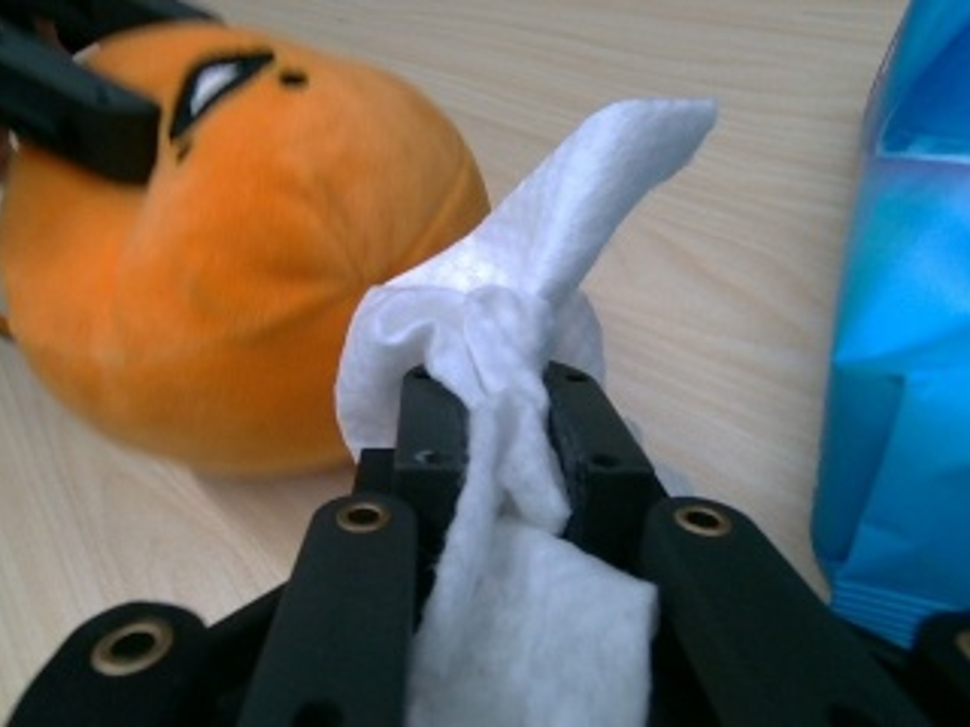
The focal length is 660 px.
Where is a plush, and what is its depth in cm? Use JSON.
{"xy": [189, 280], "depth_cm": 12.7}
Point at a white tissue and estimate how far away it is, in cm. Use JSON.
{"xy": [531, 643], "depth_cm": 6.4}
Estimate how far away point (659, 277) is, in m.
0.216
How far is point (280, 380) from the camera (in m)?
0.125
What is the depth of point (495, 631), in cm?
6.6
